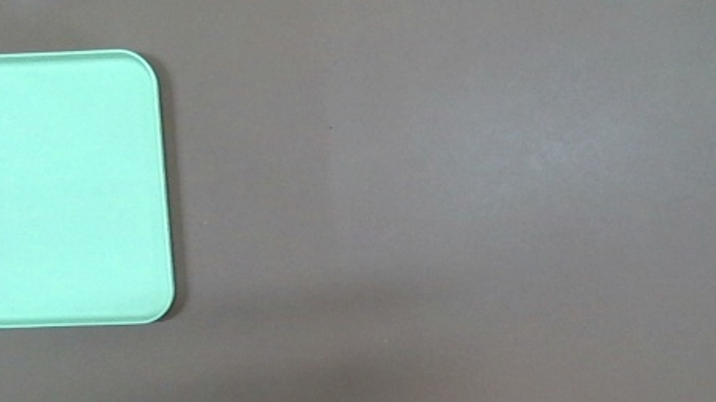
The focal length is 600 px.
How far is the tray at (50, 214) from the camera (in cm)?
59.1
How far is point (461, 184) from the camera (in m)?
0.582
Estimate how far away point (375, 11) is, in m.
0.566
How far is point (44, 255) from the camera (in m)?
0.594
